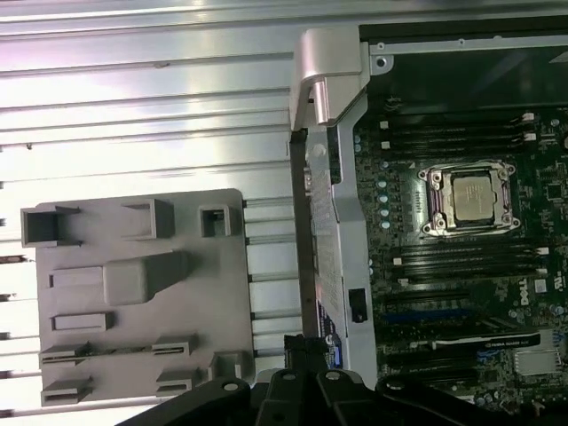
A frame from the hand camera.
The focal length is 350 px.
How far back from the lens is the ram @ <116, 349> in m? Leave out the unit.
0.357
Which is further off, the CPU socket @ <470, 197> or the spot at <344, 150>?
CPU socket @ <470, 197>
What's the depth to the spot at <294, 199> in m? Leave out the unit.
0.358
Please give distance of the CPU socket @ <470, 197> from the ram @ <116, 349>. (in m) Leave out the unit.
0.392
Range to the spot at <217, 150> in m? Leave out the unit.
0.377
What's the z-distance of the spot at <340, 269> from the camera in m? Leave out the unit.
0.210
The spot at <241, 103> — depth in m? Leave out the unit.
0.379
